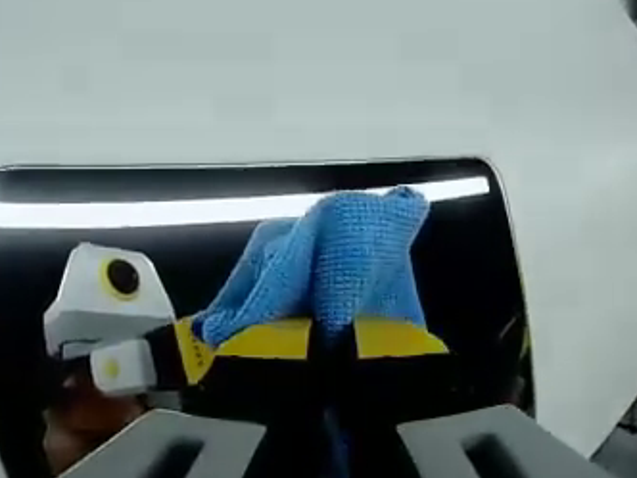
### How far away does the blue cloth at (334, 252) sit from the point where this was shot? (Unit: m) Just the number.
0.12

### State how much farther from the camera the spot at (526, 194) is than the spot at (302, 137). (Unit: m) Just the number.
0.06

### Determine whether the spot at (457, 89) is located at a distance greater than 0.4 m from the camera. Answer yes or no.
No

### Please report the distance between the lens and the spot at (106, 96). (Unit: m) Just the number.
0.12

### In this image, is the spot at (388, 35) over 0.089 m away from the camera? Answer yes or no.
Yes

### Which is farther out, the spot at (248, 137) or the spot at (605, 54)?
spot at (605, 54)

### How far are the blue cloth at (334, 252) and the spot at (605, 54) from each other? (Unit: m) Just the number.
0.44

